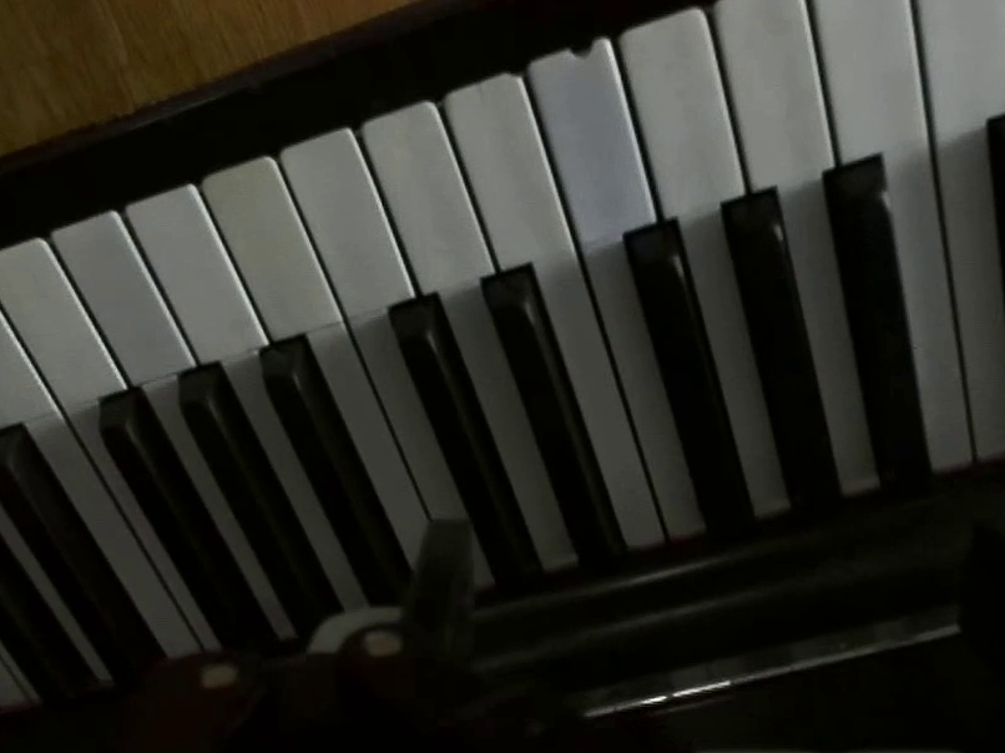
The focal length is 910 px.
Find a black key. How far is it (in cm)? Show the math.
Location: (690, 375)
Edge pixels: (649, 225), (729, 533)
Span in pixels = √((729 − 649)² + (533 − 225)²) = 318 px
Real span ≈ 9.6 cm
Distance = focal length × real span ÷ span in pixels = 910 × 9.6 ÷ 318 = 27.5 cm
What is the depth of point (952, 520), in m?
0.25
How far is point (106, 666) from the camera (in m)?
0.31
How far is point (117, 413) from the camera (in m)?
0.27
